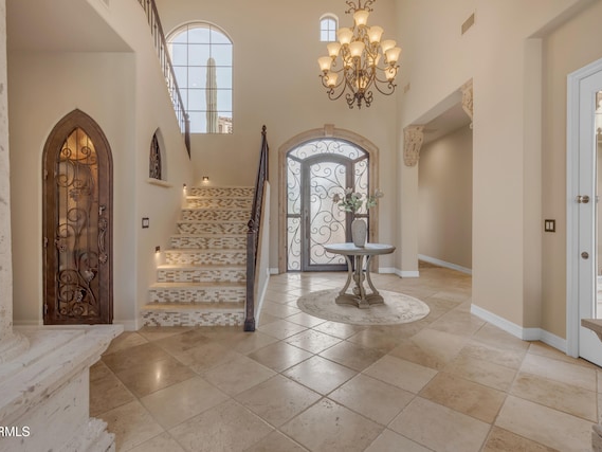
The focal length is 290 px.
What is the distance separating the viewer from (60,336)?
138 cm

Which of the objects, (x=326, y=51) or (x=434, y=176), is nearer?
(x=326, y=51)

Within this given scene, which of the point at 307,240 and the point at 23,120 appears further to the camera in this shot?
the point at 307,240

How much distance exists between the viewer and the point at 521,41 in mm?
3015

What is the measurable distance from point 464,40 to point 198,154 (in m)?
4.89

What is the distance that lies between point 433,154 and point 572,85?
18.2 feet

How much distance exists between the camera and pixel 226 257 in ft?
13.3

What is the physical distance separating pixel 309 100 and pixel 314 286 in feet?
12.8

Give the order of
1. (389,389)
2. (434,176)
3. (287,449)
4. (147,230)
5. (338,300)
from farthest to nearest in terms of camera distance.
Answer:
(434,176)
(338,300)
(147,230)
(389,389)
(287,449)

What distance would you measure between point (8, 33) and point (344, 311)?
4.56 metres

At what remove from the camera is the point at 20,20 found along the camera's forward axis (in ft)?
8.26

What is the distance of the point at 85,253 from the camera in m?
3.17

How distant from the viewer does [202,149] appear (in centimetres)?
607

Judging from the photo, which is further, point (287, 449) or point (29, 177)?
point (29, 177)

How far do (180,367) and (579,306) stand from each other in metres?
3.48

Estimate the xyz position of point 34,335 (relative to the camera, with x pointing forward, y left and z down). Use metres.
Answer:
(1.36, 1.27, 0.52)

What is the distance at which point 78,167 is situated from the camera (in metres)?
3.18

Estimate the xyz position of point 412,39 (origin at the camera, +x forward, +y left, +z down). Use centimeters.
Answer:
(553, -206, -347)

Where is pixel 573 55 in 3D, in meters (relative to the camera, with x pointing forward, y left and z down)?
(2.67, -2.42, -1.51)

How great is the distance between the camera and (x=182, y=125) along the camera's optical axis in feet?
18.4

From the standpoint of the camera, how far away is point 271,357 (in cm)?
258

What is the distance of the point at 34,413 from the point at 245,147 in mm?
5633

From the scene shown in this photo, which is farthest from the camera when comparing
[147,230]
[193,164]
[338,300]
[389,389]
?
[193,164]
